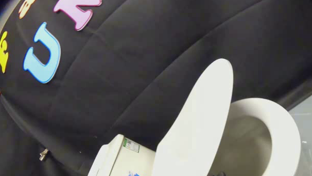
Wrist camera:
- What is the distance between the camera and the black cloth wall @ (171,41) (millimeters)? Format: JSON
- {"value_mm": 681}
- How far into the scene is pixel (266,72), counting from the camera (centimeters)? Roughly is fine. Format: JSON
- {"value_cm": 64}
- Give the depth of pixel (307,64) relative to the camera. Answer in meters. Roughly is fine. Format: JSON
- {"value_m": 0.57}
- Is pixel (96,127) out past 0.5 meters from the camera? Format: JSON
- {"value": true}
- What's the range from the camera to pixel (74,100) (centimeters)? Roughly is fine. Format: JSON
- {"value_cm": 89}
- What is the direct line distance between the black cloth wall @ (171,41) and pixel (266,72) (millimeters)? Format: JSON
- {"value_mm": 451}
